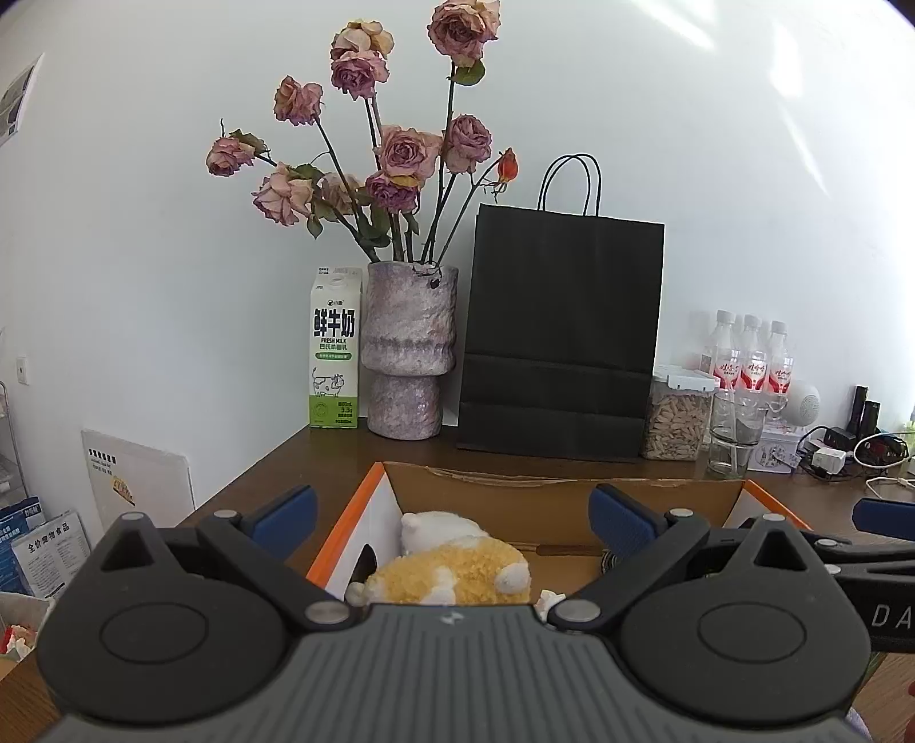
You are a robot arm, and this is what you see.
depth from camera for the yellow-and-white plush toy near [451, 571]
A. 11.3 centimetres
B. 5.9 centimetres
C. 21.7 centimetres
C

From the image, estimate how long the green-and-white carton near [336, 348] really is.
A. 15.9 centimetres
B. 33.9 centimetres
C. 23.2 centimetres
C

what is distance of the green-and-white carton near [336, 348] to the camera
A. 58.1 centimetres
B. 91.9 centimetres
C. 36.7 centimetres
A

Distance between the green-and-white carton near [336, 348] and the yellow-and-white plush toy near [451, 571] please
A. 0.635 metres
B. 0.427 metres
B

